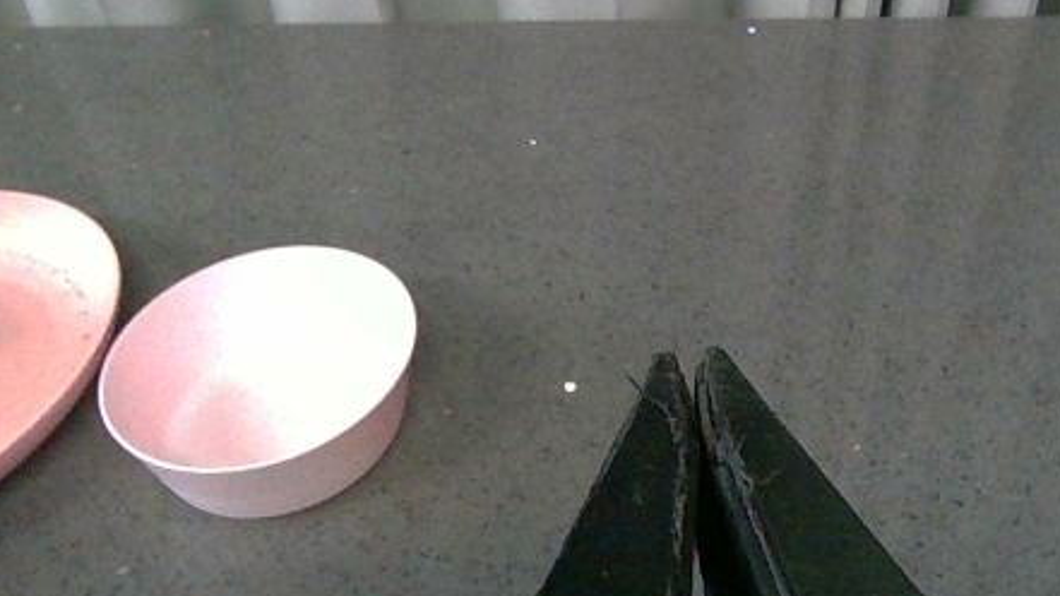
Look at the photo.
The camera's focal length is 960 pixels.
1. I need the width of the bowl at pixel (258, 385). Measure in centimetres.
Around 12 centimetres, I'd say.
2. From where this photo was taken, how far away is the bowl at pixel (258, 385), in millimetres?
Roughly 414 millimetres from the viewpoint.
